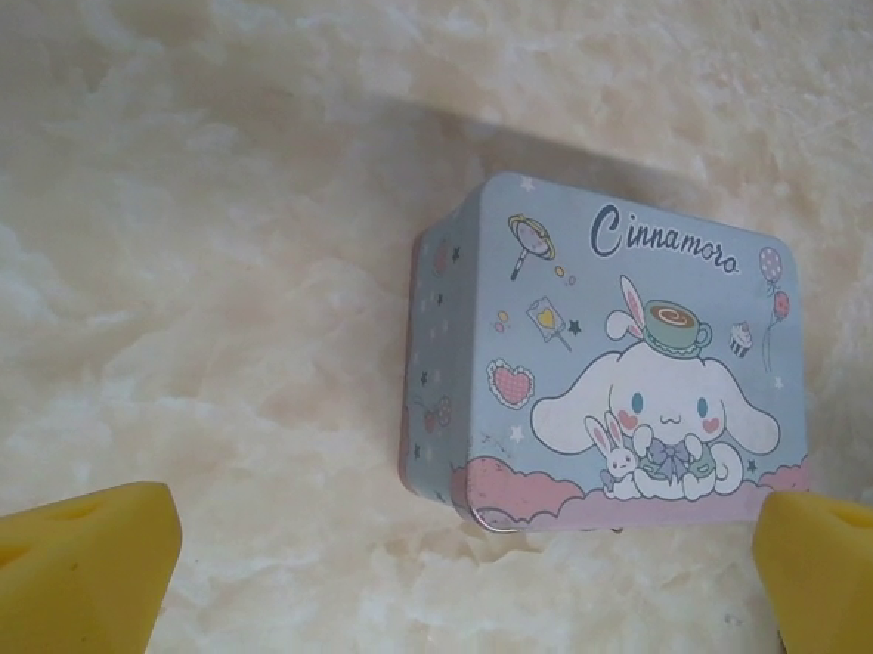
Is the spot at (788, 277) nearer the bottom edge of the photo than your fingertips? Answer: No
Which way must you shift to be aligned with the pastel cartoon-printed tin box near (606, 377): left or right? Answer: Right
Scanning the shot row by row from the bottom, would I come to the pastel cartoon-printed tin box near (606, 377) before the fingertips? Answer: No
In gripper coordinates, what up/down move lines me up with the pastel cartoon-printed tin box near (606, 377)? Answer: 2.0 in down
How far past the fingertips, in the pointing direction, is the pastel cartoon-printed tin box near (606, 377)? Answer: 4.6 in
